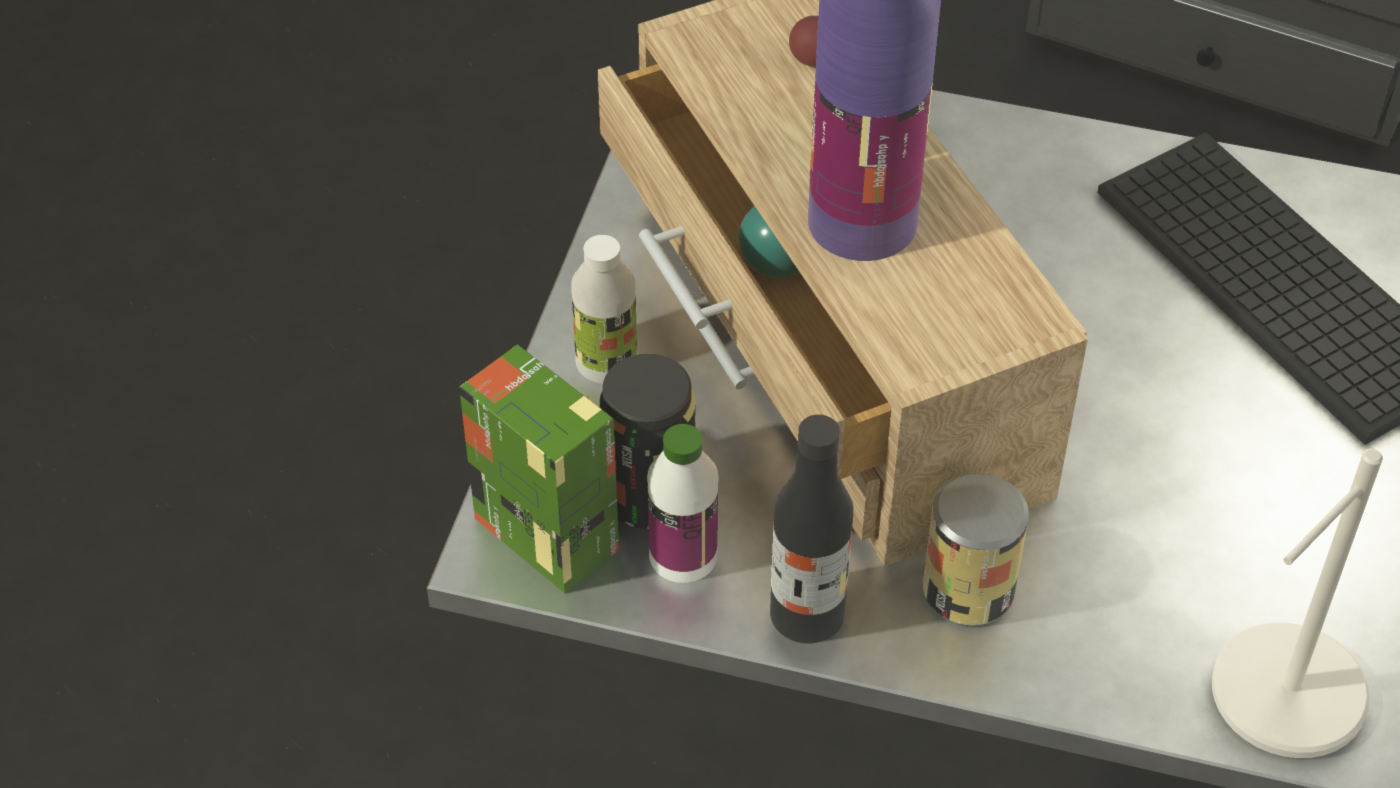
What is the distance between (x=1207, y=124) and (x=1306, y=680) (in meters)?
1.92

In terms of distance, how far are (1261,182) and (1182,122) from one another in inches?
57.82

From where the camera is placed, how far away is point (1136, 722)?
182.2cm

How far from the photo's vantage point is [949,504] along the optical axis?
1819 mm

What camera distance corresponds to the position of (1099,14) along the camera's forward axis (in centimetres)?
364.1

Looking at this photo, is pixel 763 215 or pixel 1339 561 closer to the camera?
pixel 1339 561

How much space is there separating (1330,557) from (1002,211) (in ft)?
1.92

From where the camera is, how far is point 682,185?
6.352ft

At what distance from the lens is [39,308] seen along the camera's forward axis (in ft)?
11.04

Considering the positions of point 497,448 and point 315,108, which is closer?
point 497,448

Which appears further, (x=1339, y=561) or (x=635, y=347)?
(x=635, y=347)

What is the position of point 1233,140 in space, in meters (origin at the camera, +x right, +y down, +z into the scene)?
(0.813, -0.386, 3.591)

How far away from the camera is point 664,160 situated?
195.5 centimetres

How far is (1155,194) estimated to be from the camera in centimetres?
216.7

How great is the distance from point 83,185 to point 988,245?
202.3 centimetres

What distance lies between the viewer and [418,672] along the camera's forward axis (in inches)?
116.90

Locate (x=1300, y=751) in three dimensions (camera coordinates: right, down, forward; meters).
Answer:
(0.457, 0.272, 1.792)
